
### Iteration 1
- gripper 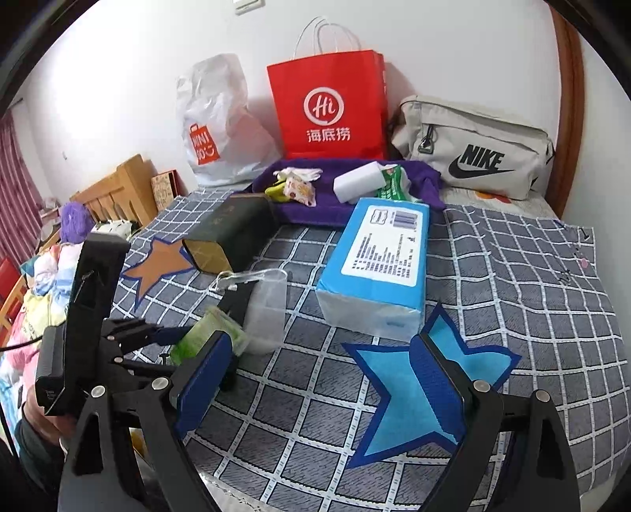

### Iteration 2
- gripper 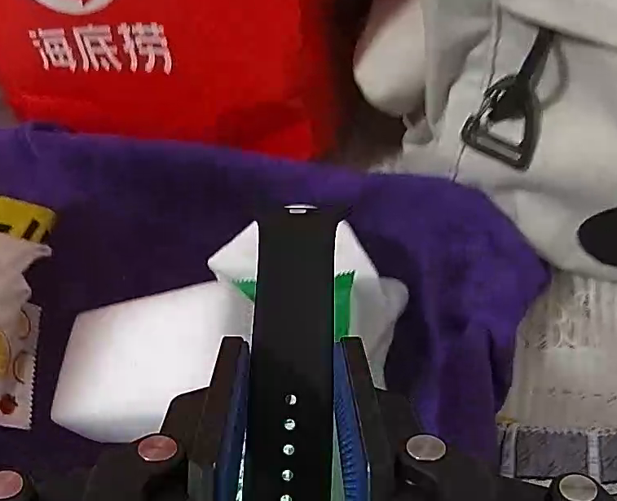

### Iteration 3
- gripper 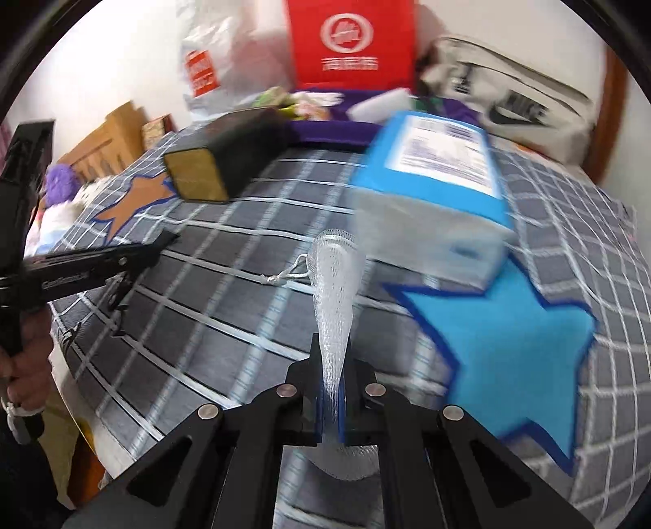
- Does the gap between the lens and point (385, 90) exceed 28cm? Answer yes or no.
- yes
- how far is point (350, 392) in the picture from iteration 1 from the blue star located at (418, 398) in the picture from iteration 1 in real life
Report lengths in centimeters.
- 5.6cm
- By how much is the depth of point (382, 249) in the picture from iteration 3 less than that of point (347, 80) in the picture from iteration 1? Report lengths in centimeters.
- 21.2cm
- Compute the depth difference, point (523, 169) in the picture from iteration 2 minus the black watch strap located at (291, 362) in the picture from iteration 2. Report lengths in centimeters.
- 8.2cm
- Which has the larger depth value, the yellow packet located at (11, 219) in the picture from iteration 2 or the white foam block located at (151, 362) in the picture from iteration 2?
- the yellow packet
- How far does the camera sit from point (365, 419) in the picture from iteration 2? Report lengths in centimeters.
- 8.9cm
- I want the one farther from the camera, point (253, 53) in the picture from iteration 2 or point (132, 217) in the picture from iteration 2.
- point (132, 217) in the picture from iteration 2
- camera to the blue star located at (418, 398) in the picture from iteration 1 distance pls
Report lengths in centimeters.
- 16.4cm
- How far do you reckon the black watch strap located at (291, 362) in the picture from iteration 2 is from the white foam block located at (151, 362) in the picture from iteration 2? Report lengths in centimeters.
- 6.5cm
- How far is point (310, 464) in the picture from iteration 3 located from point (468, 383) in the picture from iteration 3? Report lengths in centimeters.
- 8.6cm
